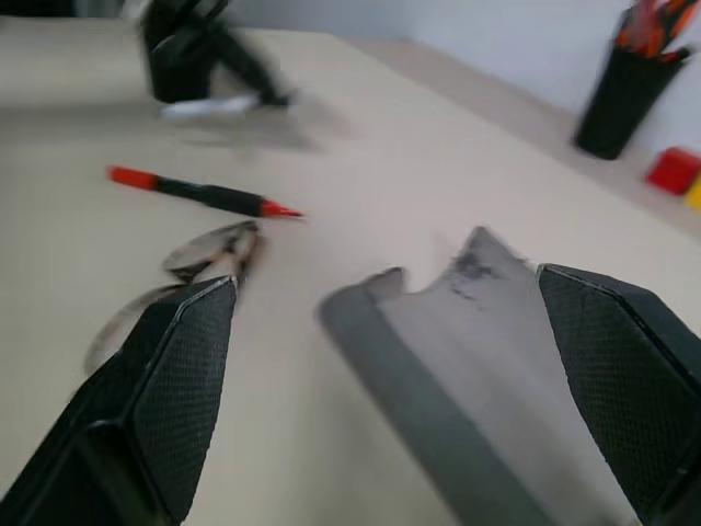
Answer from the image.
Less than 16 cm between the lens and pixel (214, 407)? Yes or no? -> yes
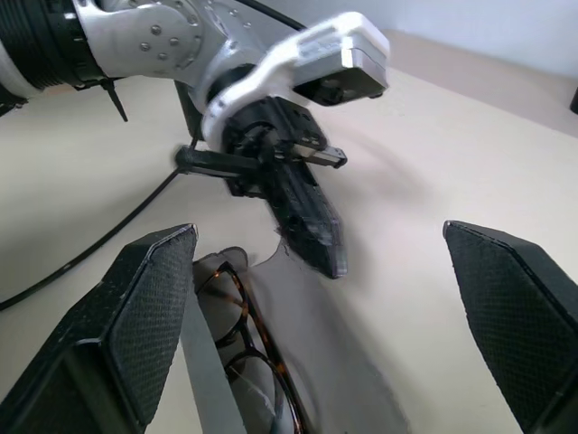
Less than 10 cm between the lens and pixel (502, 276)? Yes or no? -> yes
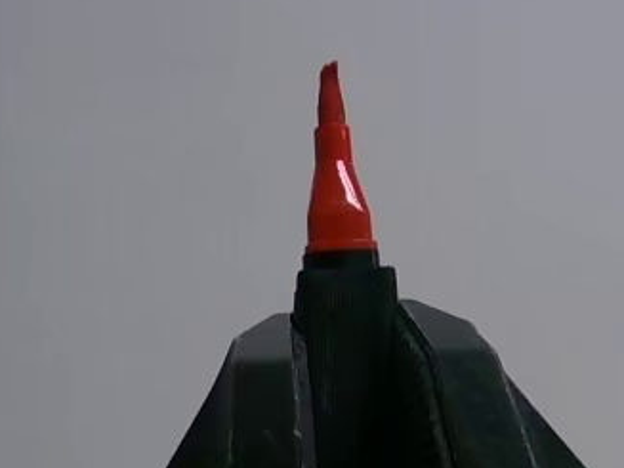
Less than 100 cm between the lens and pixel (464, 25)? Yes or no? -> yes
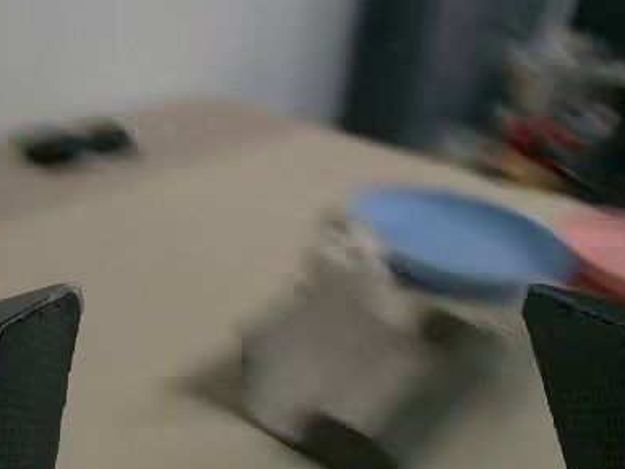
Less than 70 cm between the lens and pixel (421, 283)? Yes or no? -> yes
